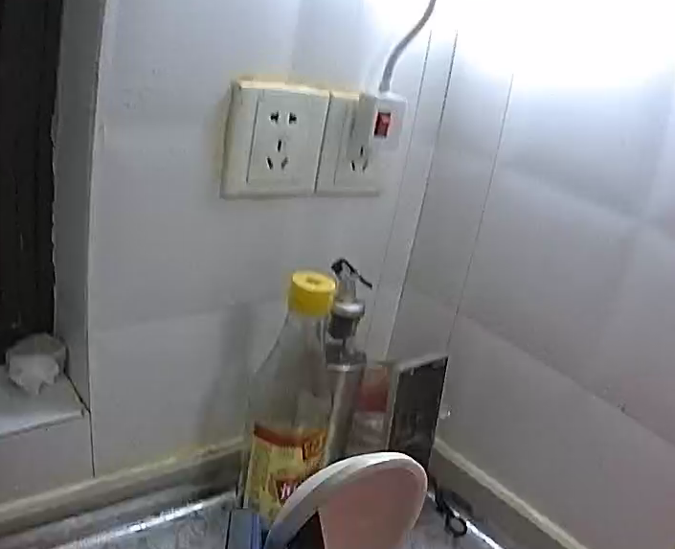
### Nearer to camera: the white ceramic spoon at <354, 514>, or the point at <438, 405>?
The white ceramic spoon at <354, 514>.

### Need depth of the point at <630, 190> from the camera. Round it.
Approximately 43cm.

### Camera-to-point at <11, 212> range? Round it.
I'd say 42cm.

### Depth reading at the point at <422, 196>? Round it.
The point at <422, 196> sits about 59cm away.

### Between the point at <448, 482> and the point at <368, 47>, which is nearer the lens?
The point at <368, 47>, I think.

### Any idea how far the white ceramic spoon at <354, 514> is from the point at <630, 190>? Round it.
Looks like 41cm.

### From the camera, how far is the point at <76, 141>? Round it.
37cm, roughly.

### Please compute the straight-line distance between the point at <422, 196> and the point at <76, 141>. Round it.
About 34cm apart.

